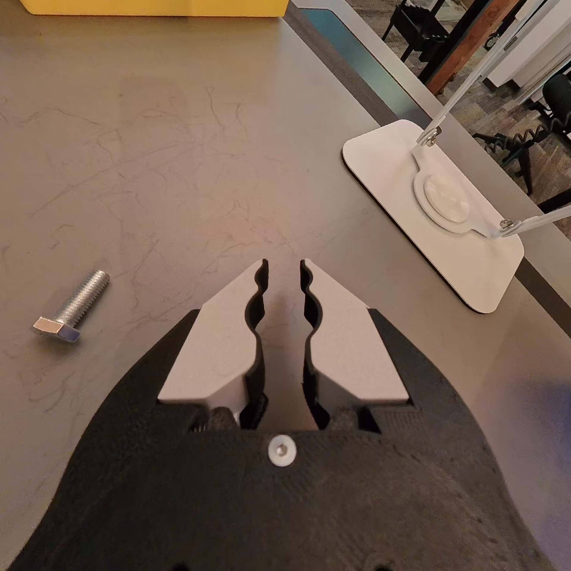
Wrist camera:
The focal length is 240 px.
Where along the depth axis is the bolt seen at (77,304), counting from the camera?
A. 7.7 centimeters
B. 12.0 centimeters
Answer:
B. 12.0 centimeters
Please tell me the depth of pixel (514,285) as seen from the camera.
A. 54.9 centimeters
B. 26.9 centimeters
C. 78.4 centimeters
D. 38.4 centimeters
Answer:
B. 26.9 centimeters
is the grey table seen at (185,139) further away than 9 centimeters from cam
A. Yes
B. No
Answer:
A. Yes
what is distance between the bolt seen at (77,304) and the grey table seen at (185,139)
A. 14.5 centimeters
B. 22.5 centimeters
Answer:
A. 14.5 centimeters
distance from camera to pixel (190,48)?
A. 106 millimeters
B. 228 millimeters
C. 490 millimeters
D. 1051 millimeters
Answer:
B. 228 millimeters
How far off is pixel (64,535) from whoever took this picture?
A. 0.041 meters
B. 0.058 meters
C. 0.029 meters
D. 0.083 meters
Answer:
A. 0.041 meters
